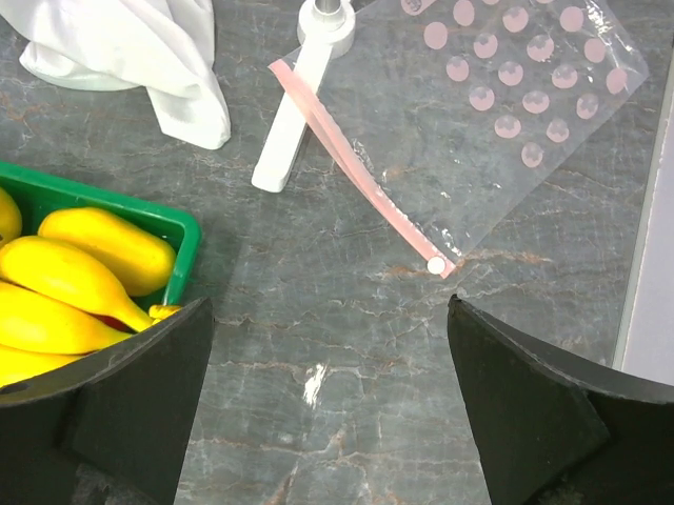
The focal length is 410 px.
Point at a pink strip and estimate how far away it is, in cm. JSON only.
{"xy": [319, 120], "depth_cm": 38.1}
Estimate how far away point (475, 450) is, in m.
0.38
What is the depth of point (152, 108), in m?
0.40
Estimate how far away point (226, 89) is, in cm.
40.9
